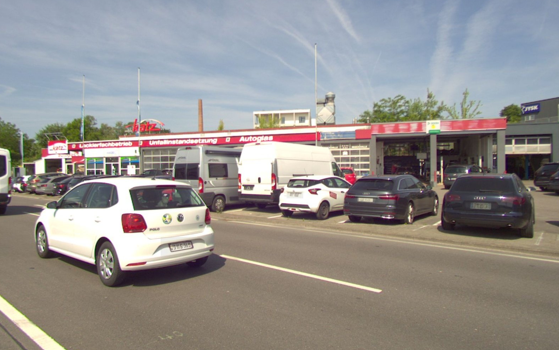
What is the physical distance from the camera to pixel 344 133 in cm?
3073

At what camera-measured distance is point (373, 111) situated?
164 ft

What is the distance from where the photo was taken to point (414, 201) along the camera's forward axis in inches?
428

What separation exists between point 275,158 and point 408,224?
17.8ft

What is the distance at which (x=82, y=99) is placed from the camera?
3855 centimetres

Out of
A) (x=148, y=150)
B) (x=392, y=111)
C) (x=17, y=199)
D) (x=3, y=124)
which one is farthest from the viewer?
(x=3, y=124)

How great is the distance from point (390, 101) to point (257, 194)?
4034cm

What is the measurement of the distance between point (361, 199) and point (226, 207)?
639cm

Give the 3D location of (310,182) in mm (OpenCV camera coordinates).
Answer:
(1155, 283, 13388)

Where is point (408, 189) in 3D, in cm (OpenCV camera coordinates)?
(362, 40, 1025)

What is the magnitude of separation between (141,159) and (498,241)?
34.7 metres

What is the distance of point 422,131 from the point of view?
95.3ft

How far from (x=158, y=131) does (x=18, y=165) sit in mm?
31648

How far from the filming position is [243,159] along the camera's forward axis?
47.9 feet

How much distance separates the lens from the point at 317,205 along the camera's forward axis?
1177 centimetres

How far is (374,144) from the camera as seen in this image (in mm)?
30137

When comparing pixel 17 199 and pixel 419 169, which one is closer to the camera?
pixel 17 199

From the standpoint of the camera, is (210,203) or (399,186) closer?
(210,203)

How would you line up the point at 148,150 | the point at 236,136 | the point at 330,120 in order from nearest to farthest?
1. the point at 148,150
2. the point at 236,136
3. the point at 330,120

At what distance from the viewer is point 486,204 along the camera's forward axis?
27.4 feet

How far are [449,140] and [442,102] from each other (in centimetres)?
610

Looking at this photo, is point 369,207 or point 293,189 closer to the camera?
point 369,207

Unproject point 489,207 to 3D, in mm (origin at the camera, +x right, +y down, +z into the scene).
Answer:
(4705, 698, 8282)
